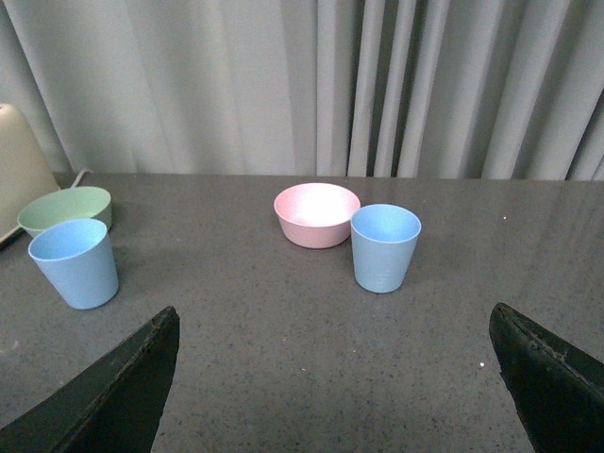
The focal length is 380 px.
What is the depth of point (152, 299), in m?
0.437
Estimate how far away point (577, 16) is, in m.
0.548
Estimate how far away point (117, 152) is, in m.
0.733
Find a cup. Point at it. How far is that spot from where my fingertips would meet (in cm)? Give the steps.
Where the fingertips would meet: at (331, 315), depth ≈ 10.0 cm
Cup: at (387, 230), depth ≈ 45.2 cm
Forward = object depth - fingertip depth = 45.2 - 10.0 = 35.2 cm
Right of the fingertips ≈ 9.4 cm
Down from the fingertips ≈ -2.3 cm
Distance = √(forward² + right² + down²) = √(35.2² + 9.4² + (-2.3)²) = 36.5 cm
